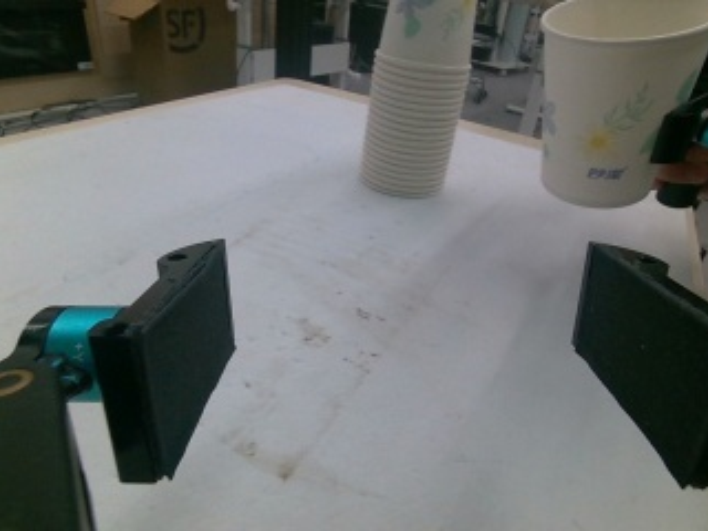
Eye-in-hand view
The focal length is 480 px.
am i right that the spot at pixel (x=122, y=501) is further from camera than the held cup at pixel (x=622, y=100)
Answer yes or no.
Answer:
no
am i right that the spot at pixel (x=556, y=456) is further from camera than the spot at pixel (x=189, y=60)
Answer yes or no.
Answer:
no
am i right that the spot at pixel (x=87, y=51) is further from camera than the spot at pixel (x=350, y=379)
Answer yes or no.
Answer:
yes
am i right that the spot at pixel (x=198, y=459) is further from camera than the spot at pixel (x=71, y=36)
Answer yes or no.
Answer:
no
